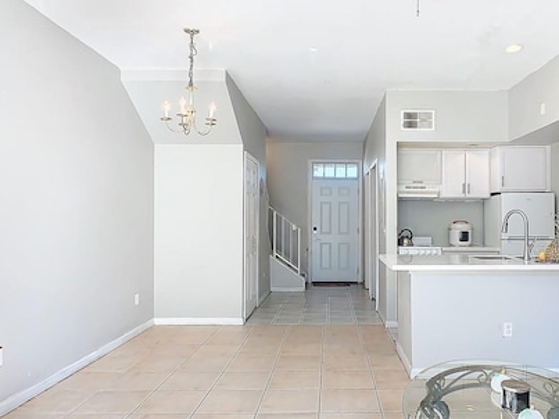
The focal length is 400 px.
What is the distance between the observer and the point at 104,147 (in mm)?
4159

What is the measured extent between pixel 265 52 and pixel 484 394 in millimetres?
3253

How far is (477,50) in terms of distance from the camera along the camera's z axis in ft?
11.4

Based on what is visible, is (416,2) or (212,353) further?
(212,353)

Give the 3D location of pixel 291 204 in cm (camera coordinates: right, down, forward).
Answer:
(31, -8, 834)

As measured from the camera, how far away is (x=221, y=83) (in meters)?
4.36

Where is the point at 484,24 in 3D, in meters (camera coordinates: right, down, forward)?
(1.61, -1.44, 3.00)

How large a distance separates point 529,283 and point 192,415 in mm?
2741

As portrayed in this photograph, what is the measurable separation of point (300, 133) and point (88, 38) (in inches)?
164

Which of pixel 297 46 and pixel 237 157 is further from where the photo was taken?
pixel 237 157

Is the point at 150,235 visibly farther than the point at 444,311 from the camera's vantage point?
Yes

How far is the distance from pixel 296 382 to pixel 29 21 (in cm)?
332

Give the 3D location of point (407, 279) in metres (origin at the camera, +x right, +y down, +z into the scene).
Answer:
(1.13, 0.62, 3.35)

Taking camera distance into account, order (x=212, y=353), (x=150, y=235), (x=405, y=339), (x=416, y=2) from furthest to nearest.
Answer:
1. (x=150, y=235)
2. (x=212, y=353)
3. (x=405, y=339)
4. (x=416, y=2)

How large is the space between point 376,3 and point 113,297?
3597mm

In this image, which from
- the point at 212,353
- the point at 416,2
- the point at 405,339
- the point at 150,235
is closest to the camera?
the point at 416,2

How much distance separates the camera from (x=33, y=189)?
126 inches

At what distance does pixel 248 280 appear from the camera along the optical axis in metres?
5.43

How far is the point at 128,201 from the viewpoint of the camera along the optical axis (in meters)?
4.57

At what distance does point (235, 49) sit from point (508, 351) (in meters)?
3.51

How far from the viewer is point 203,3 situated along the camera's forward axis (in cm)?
298

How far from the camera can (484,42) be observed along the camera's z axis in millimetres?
3299

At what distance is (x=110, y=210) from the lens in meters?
4.22
